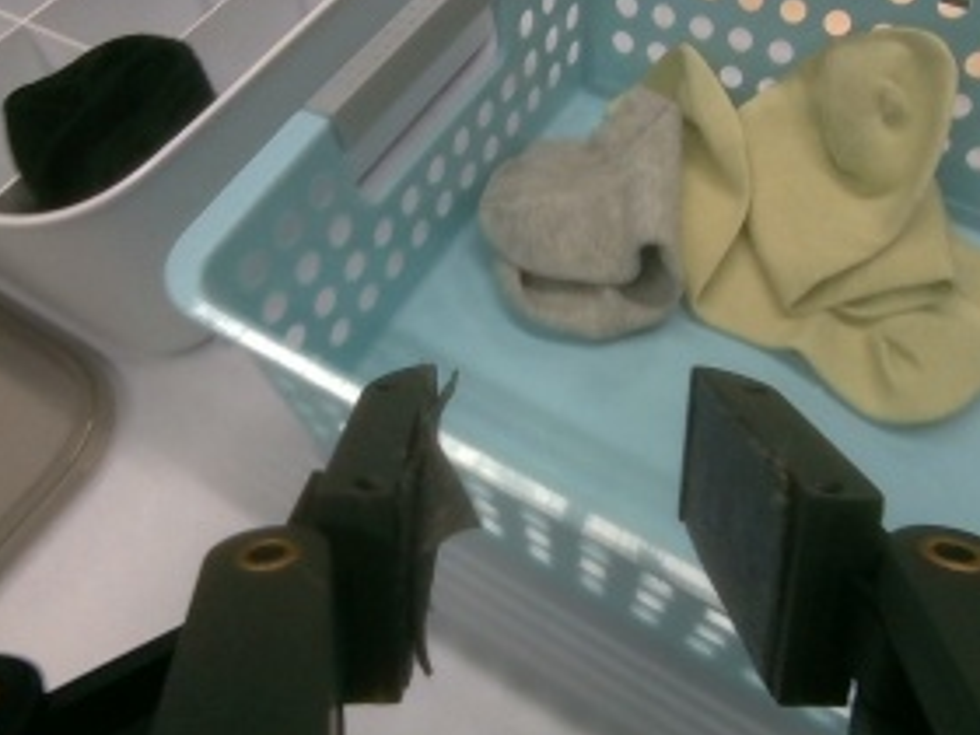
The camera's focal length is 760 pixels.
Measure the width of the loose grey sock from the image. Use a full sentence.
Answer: Edge to edge, the loose grey sock spans 66 mm.
